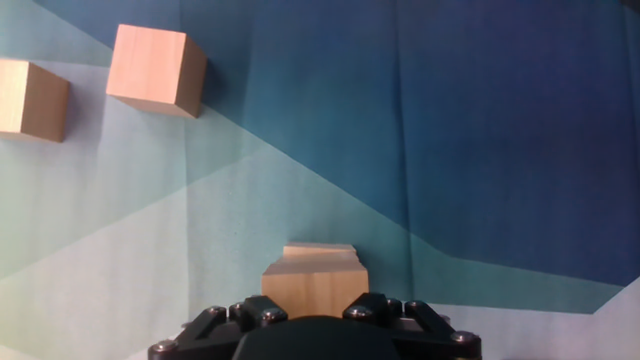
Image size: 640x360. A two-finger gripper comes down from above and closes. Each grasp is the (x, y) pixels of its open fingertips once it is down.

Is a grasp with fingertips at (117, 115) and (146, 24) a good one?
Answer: Yes

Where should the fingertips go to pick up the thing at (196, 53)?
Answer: [[130, 115], [192, 35]]

